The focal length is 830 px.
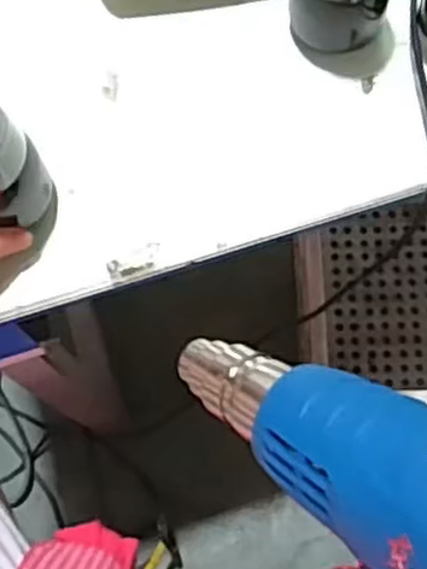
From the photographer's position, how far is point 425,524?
0.265 meters

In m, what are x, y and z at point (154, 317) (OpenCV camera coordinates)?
(-0.072, 0.041, 1.038)

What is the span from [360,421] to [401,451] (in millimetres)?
25

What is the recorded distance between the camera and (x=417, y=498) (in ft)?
0.886

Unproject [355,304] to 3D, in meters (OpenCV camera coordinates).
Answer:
(0.198, 0.028, 1.143)

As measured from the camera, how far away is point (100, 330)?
1016 millimetres

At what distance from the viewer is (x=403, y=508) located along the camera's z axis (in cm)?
27.3

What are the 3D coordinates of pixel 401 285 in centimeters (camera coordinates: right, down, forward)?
(26.4, 0.1, 115.1)

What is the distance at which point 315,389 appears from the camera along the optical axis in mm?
331

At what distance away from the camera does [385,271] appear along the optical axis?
115.9 centimetres

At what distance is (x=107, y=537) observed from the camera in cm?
73.8

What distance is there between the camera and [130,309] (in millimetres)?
1029

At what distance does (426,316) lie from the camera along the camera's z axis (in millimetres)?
1134

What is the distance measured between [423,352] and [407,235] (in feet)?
0.572
